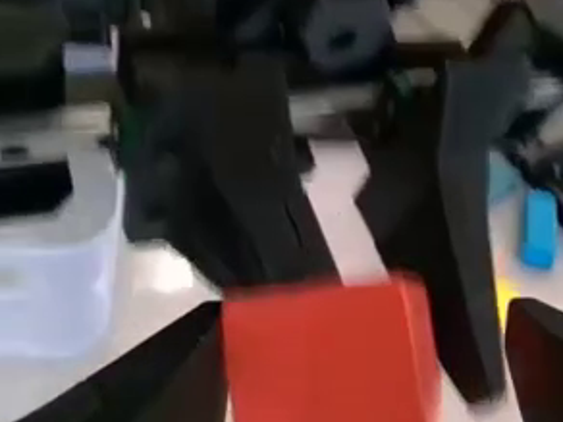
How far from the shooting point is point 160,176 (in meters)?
0.15

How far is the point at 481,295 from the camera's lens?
132mm

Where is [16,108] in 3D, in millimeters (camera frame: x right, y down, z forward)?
(-58, -22, 142)

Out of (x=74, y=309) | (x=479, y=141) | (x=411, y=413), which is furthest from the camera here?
(x=74, y=309)

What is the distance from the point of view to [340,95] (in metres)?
0.17

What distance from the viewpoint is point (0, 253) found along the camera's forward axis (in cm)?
27.8

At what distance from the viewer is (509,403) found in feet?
1.13

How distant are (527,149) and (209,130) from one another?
45.3 cm

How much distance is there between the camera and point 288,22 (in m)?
0.15

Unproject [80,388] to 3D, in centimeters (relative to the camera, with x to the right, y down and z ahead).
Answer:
(-2.4, 2.1, 7.4)

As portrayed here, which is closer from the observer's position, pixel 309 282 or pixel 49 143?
pixel 309 282

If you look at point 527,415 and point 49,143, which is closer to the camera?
point 527,415

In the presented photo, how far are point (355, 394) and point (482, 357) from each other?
4.8cm

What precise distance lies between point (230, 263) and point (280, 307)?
47 millimetres

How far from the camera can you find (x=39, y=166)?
16.0 centimetres

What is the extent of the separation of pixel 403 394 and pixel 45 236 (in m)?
0.34

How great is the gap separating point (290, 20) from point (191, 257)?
0.202ft

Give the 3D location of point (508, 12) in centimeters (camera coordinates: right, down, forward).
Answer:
(6.0, -5.3, 16.7)

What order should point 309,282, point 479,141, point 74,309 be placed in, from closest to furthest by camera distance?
point 309,282 → point 479,141 → point 74,309

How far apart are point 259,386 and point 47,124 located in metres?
0.09

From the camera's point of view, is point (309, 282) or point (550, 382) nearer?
point (550, 382)

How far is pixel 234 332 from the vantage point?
95 mm

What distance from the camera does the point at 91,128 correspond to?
14.9 cm
